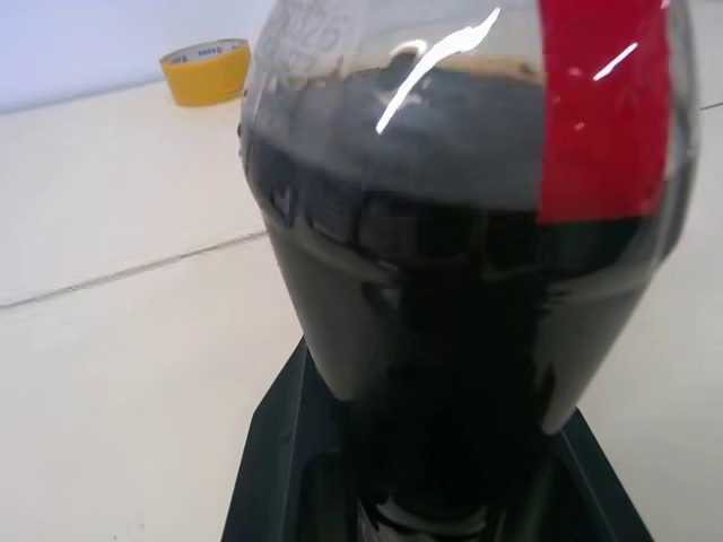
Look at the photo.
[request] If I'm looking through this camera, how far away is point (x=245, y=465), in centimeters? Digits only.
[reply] 6.3
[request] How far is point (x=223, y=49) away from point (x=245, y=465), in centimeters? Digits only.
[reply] 44.5
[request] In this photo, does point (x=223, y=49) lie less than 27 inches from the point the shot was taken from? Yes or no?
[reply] Yes
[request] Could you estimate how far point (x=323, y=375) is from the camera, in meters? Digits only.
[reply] 0.068
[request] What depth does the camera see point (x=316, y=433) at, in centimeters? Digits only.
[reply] 6.3
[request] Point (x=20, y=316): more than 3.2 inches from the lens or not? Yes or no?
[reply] Yes
